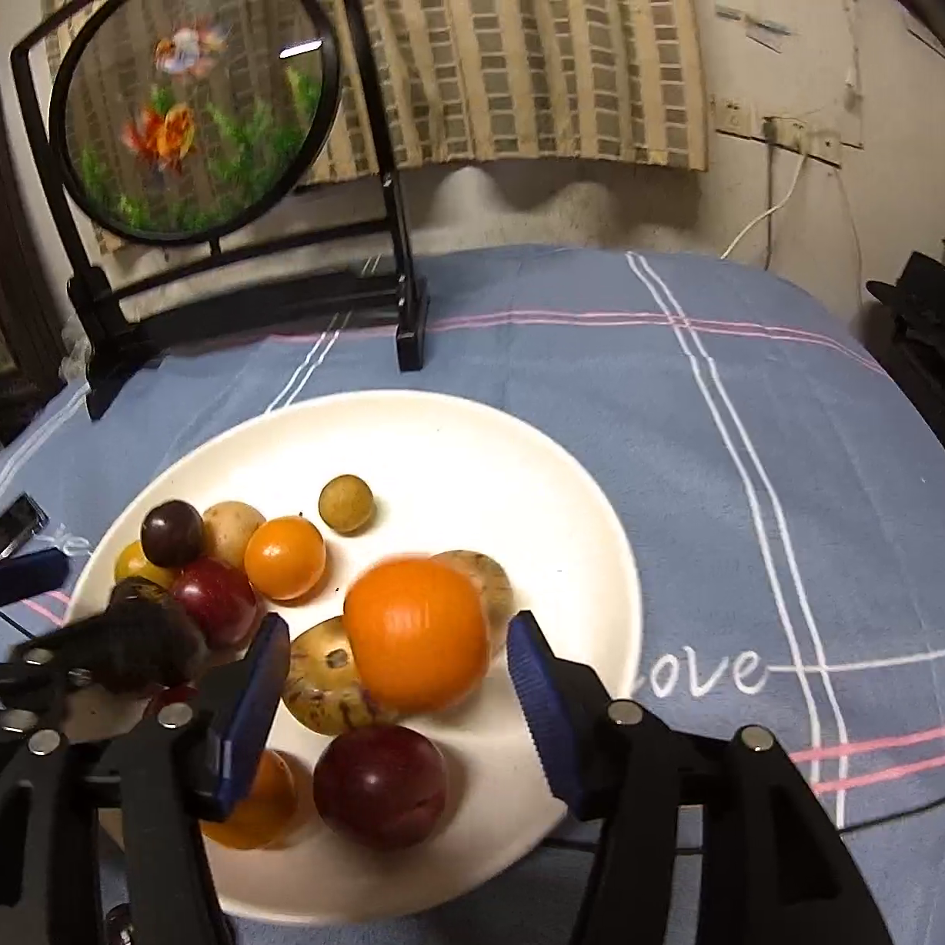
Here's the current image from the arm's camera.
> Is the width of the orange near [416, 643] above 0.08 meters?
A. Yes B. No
B
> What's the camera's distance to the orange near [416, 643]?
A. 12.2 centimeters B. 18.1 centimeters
A
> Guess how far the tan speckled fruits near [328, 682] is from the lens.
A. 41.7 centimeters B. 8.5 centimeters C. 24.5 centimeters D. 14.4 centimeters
D
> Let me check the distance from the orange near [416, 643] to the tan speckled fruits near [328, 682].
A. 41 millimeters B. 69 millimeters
A
